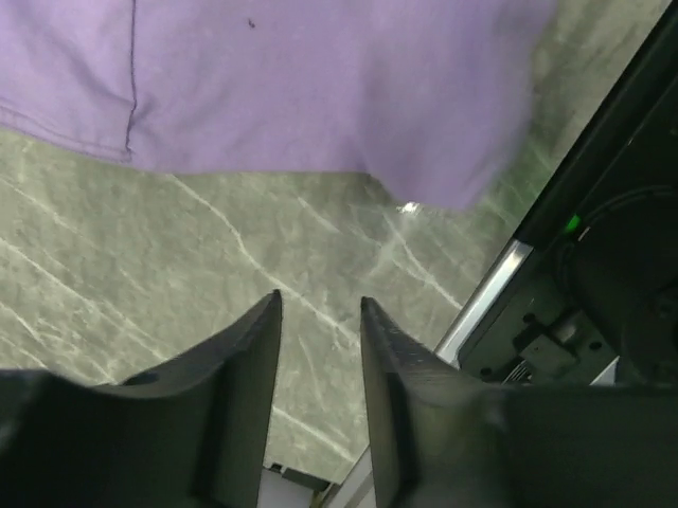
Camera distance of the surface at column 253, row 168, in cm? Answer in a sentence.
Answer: The camera is separated from the surface at column 253, row 168 by 19.8 cm.
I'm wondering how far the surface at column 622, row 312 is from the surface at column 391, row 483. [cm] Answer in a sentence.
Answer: The Euclidean distance from the surface at column 391, row 483 to the surface at column 622, row 312 measures 12.5 cm.
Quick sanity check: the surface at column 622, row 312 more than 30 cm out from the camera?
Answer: no
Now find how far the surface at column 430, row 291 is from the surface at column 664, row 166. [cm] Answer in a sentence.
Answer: Measured in 3D, the distance from the surface at column 664, row 166 to the surface at column 430, row 291 is 11.5 cm.
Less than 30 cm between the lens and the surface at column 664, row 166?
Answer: yes
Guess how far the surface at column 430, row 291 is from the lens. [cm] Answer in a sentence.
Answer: The photo places the surface at column 430, row 291 at a depth of 22.1 cm.
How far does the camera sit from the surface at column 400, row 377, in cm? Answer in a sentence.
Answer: The depth of the surface at column 400, row 377 is 7.8 cm.
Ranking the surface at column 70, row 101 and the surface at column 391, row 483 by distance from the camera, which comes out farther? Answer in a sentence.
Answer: Depth comparison of the surface at column 70, row 101 and the surface at column 391, row 483: the farther is the surface at column 70, row 101.
